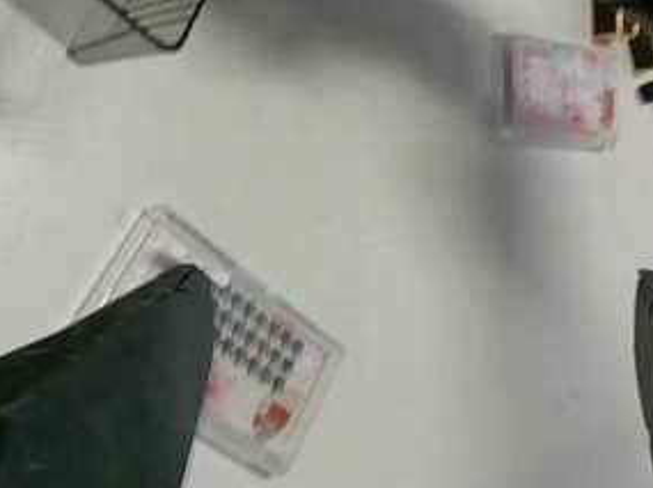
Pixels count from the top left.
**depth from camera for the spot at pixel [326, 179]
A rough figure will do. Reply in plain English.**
From the viewpoint of this photo, the spot at pixel [326, 179] is 426 mm away.

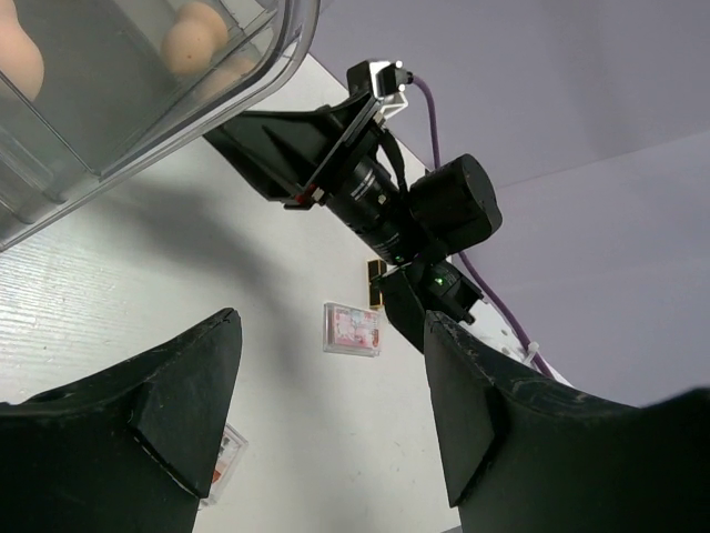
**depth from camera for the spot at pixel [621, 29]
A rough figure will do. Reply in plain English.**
From the viewpoint of this photo, the spot at pixel [621, 29] is 605 mm away.

